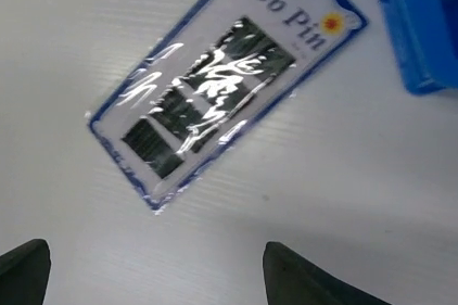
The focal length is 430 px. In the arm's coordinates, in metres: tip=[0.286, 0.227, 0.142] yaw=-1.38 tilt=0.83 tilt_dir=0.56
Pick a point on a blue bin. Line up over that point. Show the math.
Blue bin: pixel (445, 58)
Going straight down, the gripper lands at: (239, 205)
Gap right in the picture ≈ 0.092 m
Gap up in the picture ≈ 0.067 m
Picture right, in the arm's axes = (cos(yaw), sin(yaw)) = (cos(-1.38), sin(-1.38)) = (0.190, -0.982)
Picture up, in the arm's axes = (-sin(yaw), cos(yaw)) = (0.982, 0.190)
Move = gap right * picture right + gap up * picture up = 0.092 * (0.190, -0.982) + 0.067 * (0.982, 0.190) = (0.083, -0.078) m
New position = tip + move = (0.286, 0.227) + (0.083, -0.078) = (0.369, 0.149) m
Distance to move = sqrt(0.083^2 + (-0.078)^2) = 0.114 m
Already lined up (within 0.02 m)? 0.114 >= 0.02, so no
